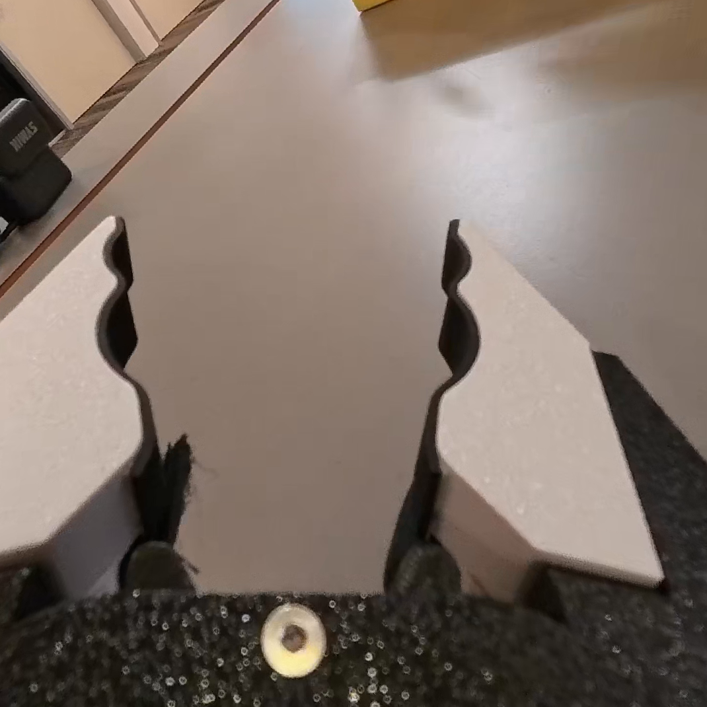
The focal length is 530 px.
For the log: distance between the spot at (424, 70) and the spot at (28, 243) in mm? 363 mm
i need the depth for the spot at (422, 337)
Use mm. 200 mm
ok so the spot at (28, 243) and the spot at (210, 243), which one is further away from the camera in this shot The spot at (28, 243)
Find the depth of the spot at (76, 505). Use mm. 65 mm
In this image, which is closer: the spot at (330, 451) or the spot at (153, 298)? The spot at (330, 451)
